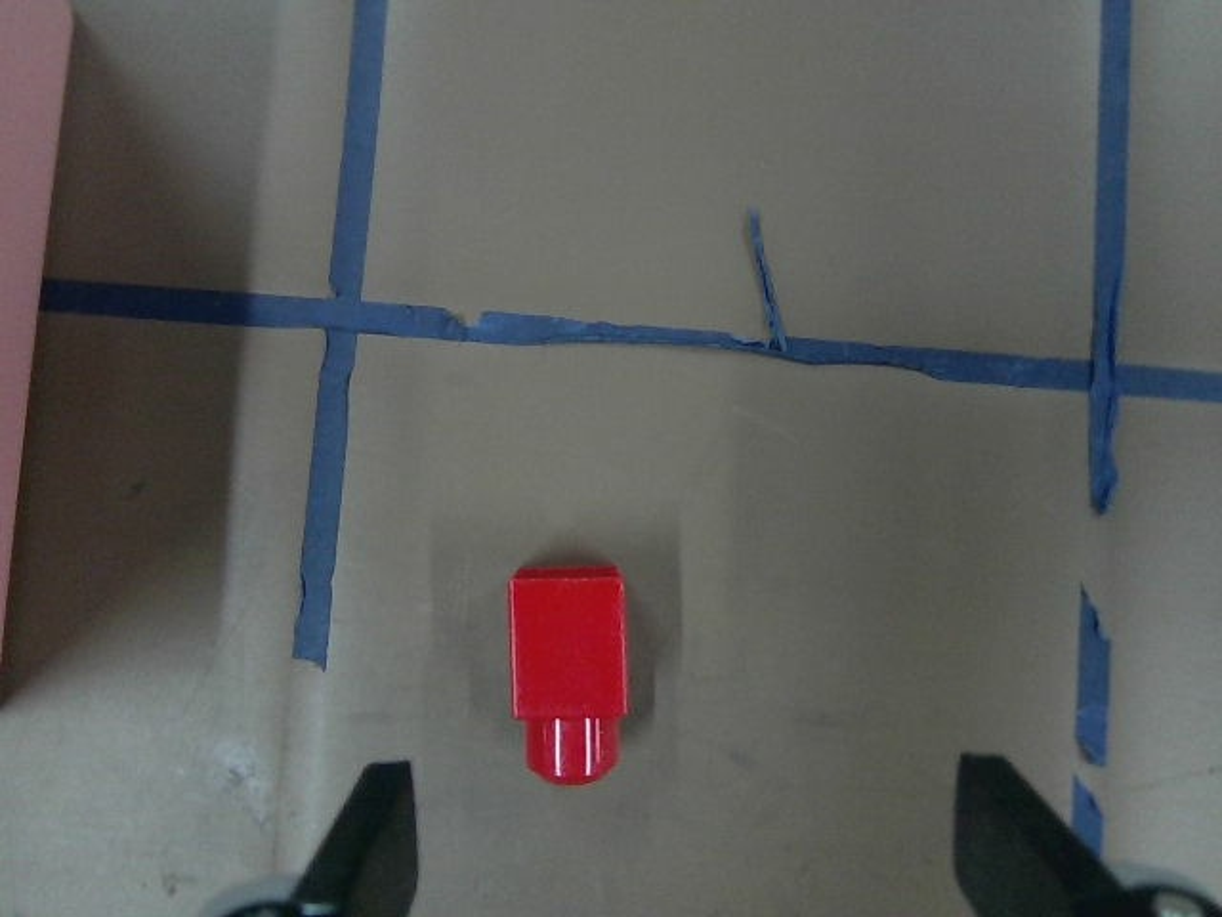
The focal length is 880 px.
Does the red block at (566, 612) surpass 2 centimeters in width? Yes.
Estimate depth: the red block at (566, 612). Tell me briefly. The estimated depth of the red block at (566, 612) from the camera is 23.7 centimeters.
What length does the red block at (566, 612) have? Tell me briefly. The physical length of the red block at (566, 612) comes to roughly 5.9 centimeters.
